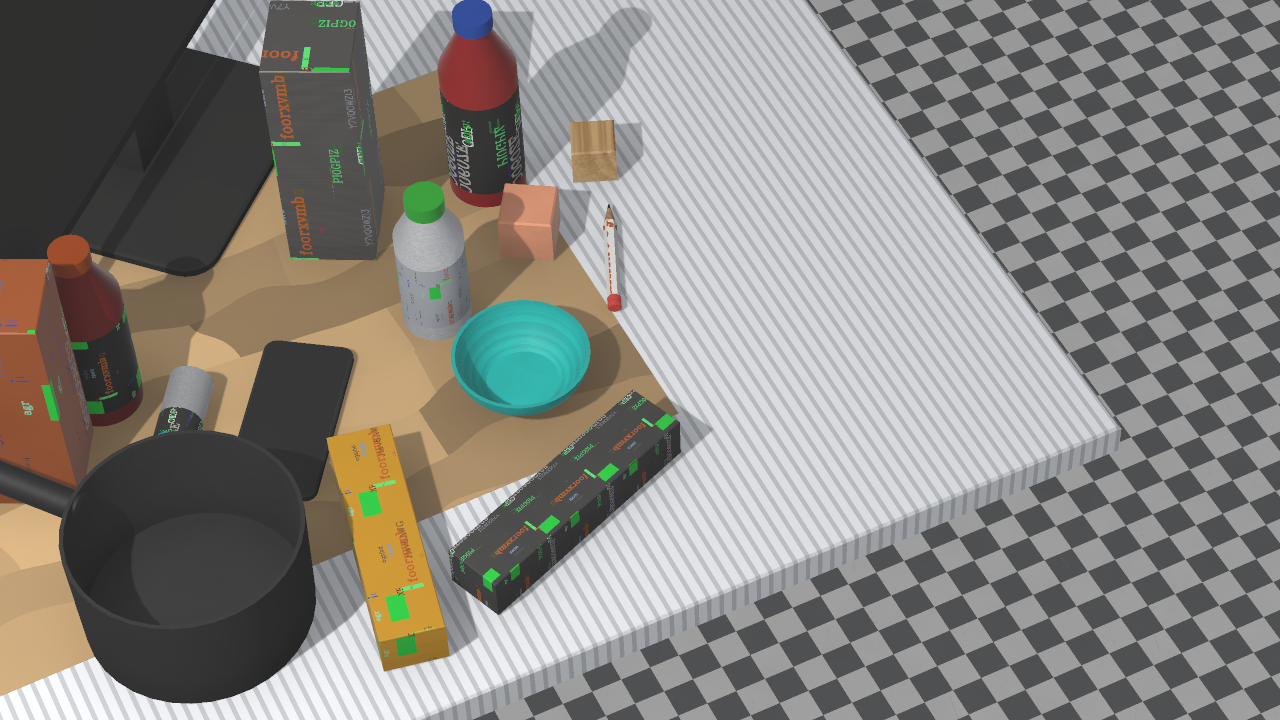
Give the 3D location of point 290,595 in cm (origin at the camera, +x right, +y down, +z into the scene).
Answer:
(-24.0, 16.2, 228.5)

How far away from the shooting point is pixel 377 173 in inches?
100.90

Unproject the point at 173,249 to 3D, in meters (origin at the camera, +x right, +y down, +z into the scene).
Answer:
(-0.360, -0.085, 2.564)

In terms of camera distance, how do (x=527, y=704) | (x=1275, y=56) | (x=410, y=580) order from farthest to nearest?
(x=1275, y=56)
(x=527, y=704)
(x=410, y=580)

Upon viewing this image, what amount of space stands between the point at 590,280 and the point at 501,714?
93.2cm

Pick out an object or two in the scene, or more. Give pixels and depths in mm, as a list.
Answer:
- bottle [431,265]: 2444 mm
- cube [593,151]: 2582 mm

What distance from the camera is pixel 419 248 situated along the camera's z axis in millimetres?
2436

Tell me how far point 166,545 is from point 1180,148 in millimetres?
1770

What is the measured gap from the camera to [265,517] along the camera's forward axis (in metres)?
2.393

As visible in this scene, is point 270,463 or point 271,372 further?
point 271,372

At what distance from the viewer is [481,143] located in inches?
99.92

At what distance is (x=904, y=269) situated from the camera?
2.542 metres

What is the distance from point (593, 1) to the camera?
2735 millimetres

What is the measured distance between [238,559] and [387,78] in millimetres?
486

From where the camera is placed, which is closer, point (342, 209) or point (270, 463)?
point (270, 463)

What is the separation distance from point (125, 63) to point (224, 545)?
0.384 metres

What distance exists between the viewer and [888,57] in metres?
3.935

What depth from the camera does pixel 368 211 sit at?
2.519 m
